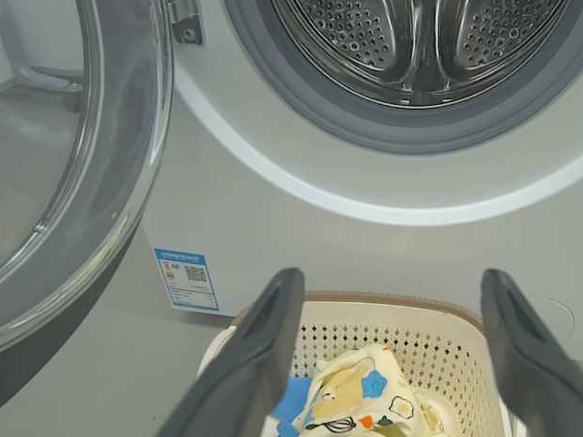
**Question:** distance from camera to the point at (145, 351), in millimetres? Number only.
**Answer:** 652

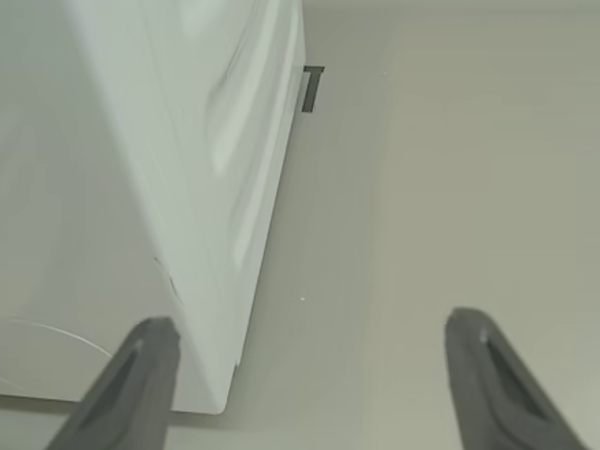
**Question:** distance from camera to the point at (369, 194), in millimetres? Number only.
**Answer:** 619

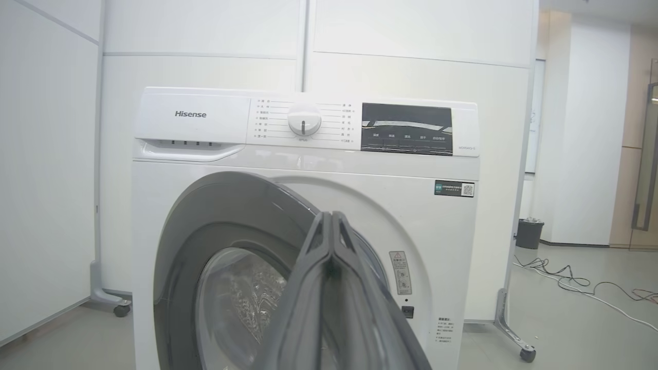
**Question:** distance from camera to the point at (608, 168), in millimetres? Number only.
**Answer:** 2396

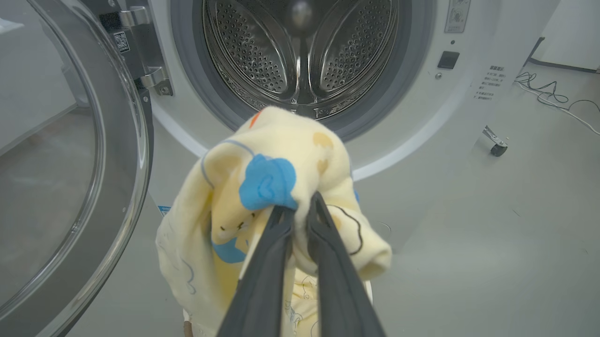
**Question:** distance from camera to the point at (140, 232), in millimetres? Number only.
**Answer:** 584

